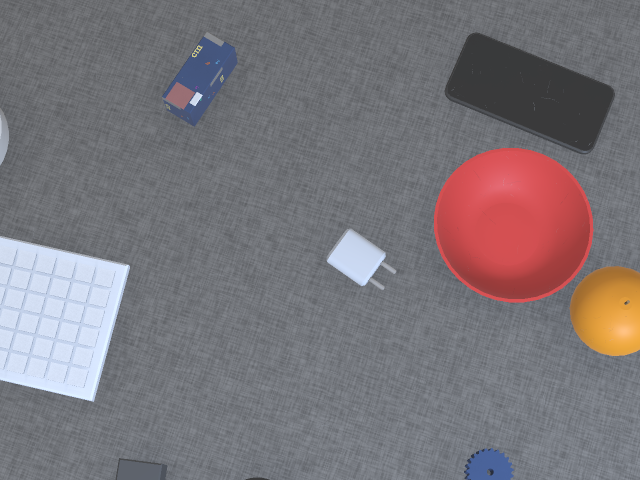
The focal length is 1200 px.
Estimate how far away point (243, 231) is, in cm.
114.1
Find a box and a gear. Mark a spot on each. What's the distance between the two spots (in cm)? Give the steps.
Box: pixel (200, 78), depth ≈ 113.3 cm
Gear: pixel (490, 464), depth ≈ 106.9 cm
Gap across the image ≈ 44.1 cm
Depth gap = 113.3 − 106.9 = 6.4 cm
Straight-line distance = √(gap across the image² + depth gap²) = √(44.1² + 6.4²) = 44.6 cm
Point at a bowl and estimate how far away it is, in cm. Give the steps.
Location: (513, 225)
Edge pixels: (434, 225), (592, 225)
Size in pixels = 592 − 434 = 158 px
Real size ≈ 14.5 cm
Distance from the camera = focal length × real size / size in pixels = 1200 × 14.5 / 158 = 110.1 cm
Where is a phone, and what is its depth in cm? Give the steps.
Location: (530, 93)
Edge pixels: (456, 62), (603, 123)
Size in pixels = √((603 − 456)² + (123 − 62)²) = 159 px
Real size ≈ 15.3 cm
Distance from the camera = focal length × real size / size in pixels = 1200 × 15.3 / 159 = 115.5 cm
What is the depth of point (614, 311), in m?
1.048
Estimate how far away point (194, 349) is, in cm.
111.5
